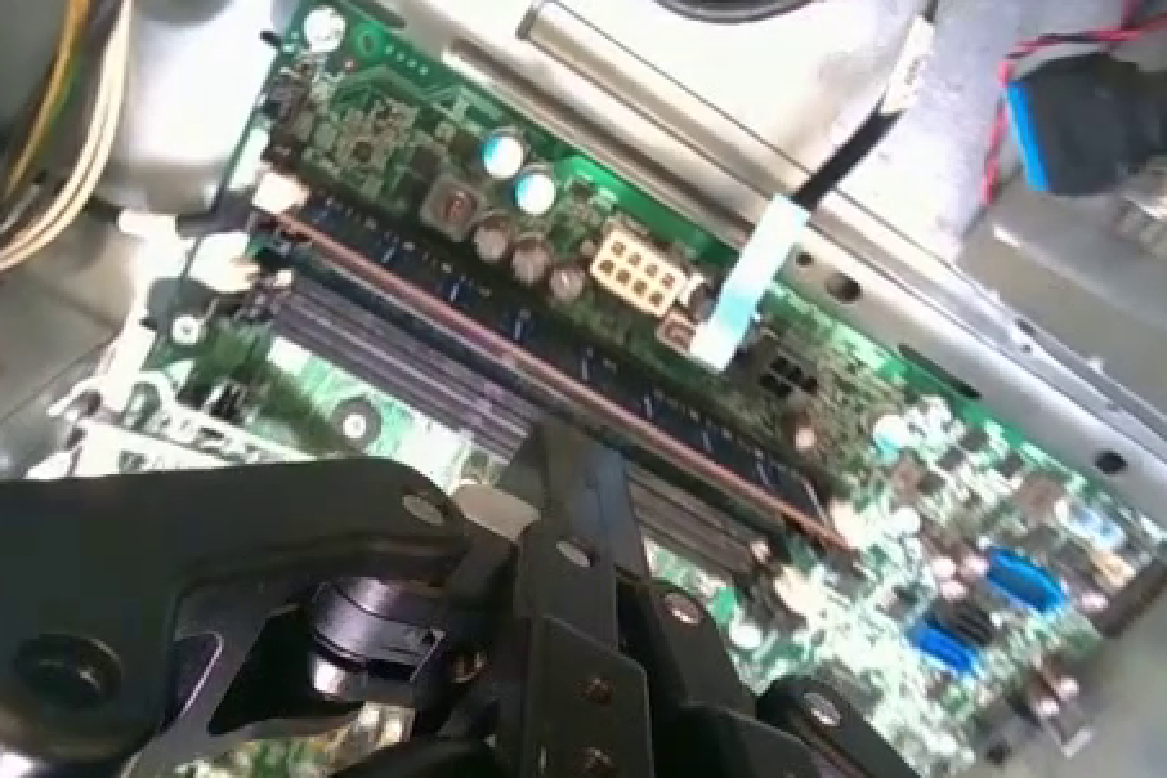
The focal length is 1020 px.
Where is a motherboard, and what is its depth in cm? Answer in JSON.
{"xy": [467, 282], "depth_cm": 21.3}
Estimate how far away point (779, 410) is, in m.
0.240
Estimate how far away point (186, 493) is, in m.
0.094
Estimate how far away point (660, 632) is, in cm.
11.9
